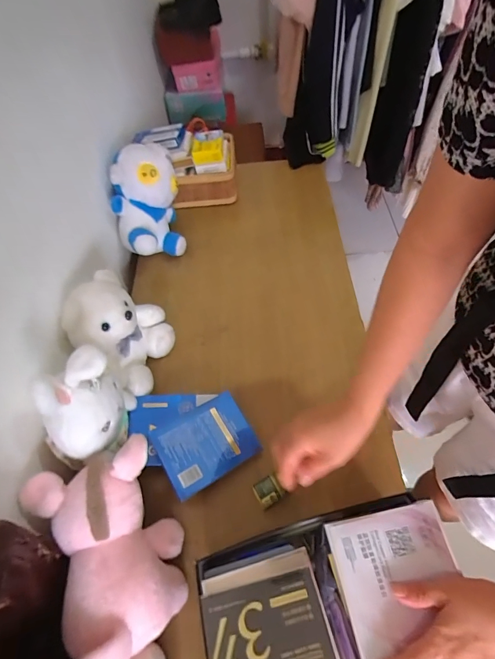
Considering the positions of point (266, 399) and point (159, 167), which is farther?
point (159, 167)

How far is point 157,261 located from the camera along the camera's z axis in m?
0.877

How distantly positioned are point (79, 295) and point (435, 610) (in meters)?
0.599

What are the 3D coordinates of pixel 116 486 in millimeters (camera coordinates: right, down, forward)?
(-172, 206, 461)

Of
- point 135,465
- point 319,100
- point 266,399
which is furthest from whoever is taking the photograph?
point 319,100

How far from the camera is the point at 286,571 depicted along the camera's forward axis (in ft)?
1.325

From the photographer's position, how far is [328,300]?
78.7cm

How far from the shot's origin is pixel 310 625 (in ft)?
1.213

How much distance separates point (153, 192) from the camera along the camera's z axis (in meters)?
0.838

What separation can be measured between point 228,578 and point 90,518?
180 mm

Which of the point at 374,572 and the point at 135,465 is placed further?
the point at 135,465

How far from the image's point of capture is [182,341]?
73.1cm

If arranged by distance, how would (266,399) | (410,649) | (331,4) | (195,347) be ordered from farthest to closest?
(331,4) > (195,347) > (266,399) > (410,649)

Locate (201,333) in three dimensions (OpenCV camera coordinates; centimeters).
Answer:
(-9.6, 0.8, 74.3)

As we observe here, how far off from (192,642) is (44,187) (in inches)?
64.49

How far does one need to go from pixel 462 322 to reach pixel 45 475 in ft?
1.810

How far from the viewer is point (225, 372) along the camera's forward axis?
0.741m

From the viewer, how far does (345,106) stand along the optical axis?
1.011 meters

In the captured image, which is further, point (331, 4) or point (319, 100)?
point (319, 100)

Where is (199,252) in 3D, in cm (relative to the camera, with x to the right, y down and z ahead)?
(-12.3, -19.5, 89.2)

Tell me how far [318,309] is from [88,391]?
1.650 feet

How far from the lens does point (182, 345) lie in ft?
2.391

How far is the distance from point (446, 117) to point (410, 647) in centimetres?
48.1
